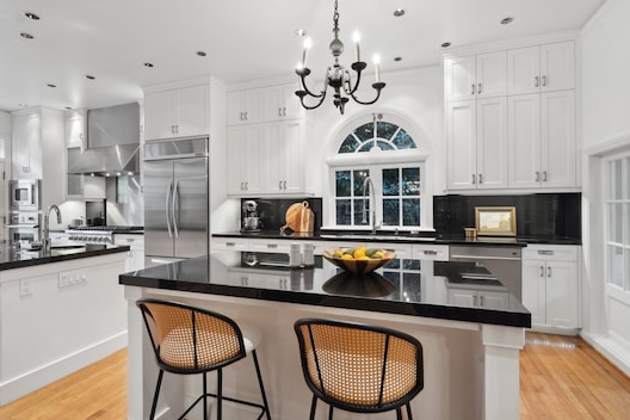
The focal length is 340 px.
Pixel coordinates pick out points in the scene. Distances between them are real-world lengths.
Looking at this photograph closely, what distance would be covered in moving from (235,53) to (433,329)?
11.1 feet

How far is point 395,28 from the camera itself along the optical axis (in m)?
3.04

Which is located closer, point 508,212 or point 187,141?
point 508,212

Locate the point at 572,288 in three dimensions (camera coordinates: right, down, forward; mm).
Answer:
(2331, 706, 2952)

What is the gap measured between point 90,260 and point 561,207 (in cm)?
439

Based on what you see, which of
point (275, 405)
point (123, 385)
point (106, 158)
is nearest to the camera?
point (275, 405)

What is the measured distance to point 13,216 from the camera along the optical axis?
5.56m

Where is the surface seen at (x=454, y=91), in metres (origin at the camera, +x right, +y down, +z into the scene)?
(1.46, -1.24, 3.44)

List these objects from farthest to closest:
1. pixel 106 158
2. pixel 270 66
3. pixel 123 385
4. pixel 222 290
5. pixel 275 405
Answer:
1. pixel 106 158
2. pixel 270 66
3. pixel 123 385
4. pixel 275 405
5. pixel 222 290

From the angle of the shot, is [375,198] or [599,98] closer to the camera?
[599,98]

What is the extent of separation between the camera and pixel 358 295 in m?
1.28

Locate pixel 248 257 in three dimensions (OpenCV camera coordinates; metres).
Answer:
(-0.42, 0.30, 2.17)

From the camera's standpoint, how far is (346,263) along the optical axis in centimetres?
156

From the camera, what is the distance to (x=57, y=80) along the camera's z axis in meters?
4.32

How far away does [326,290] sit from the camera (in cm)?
136

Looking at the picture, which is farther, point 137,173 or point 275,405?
point 137,173

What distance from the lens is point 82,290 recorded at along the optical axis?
2.70 m

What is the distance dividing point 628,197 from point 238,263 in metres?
2.96

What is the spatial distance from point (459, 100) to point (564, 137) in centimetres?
103

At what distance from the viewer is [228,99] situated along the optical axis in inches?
177

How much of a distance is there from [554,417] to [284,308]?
5.87 feet

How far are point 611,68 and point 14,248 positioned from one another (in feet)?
16.4

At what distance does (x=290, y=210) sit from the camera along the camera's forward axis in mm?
4378
